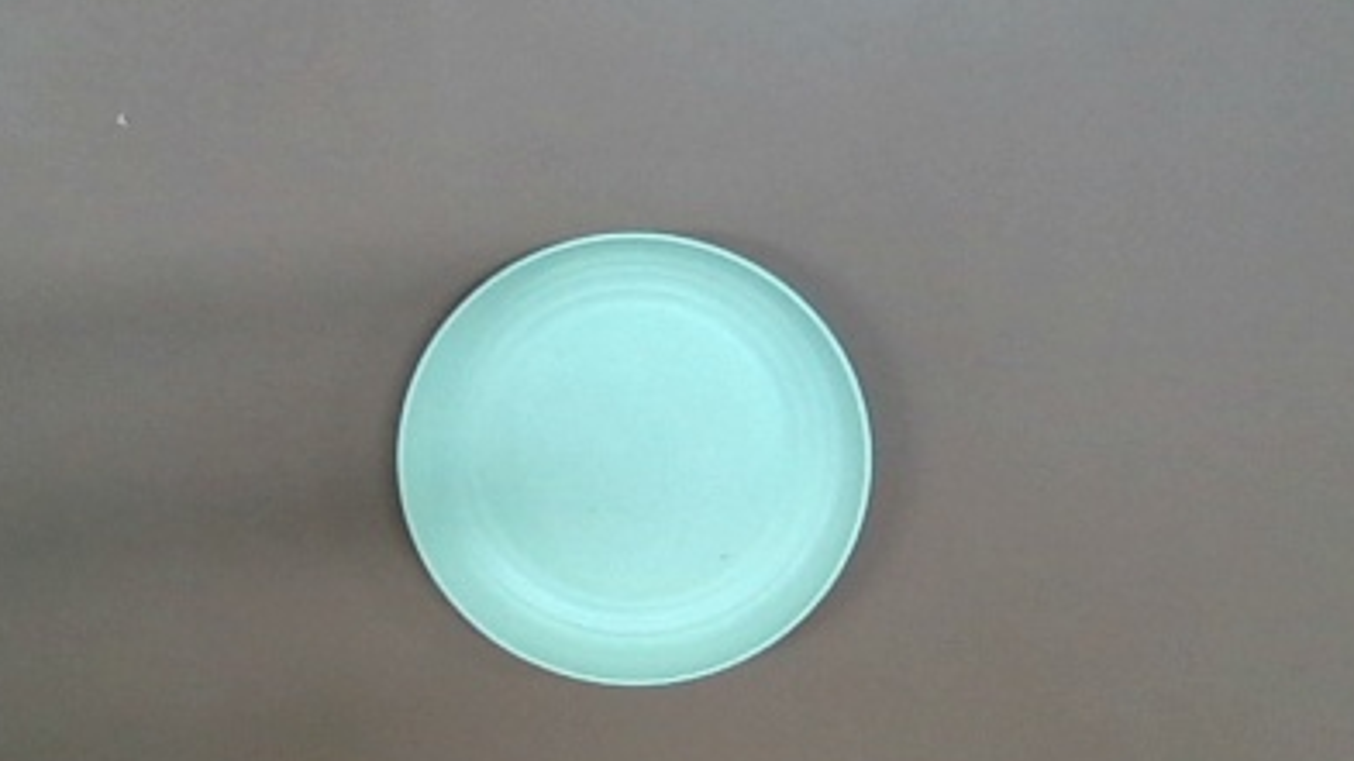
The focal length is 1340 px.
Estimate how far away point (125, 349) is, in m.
0.651
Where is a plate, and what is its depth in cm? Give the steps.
Position in the image: (632, 425)
Opposite edges: (397, 459), (869, 459)
Span in pixels = 869 − 397 = 472 px
True span ≈ 22.6 cm
Distance from the camera = focal length × true span / span in pixels = 1340 × 22.6 / 472 = 64.2 cm
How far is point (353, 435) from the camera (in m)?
0.660
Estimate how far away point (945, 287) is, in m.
0.639
